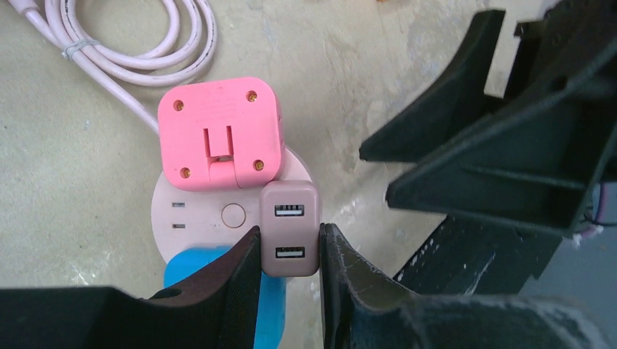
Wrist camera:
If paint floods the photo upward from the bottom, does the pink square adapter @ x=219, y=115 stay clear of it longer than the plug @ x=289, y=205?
yes

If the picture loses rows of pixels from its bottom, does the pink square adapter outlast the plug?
yes

